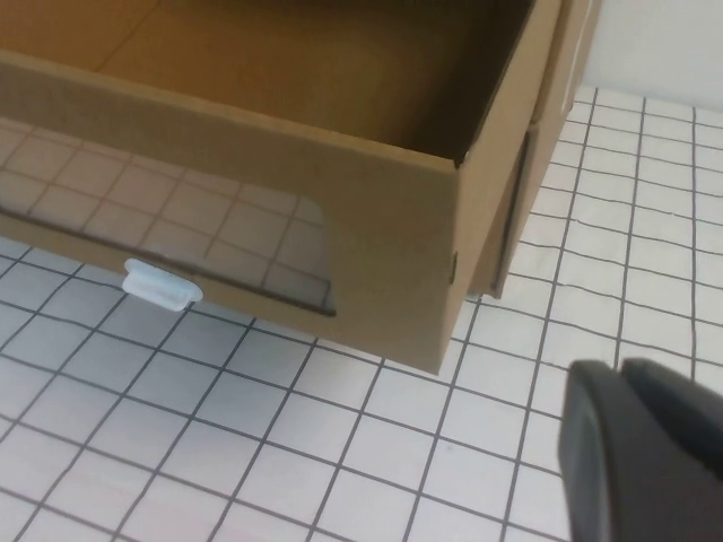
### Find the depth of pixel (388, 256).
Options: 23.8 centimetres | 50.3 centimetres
23.8 centimetres

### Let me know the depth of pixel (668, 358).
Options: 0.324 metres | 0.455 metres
0.455 metres

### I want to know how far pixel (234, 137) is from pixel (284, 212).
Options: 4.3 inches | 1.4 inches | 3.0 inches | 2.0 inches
1.4 inches

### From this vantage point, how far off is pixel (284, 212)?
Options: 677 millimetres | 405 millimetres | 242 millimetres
242 millimetres

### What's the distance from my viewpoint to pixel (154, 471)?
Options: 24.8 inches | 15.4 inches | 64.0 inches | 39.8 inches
15.4 inches

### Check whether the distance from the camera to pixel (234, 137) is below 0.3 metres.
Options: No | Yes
Yes

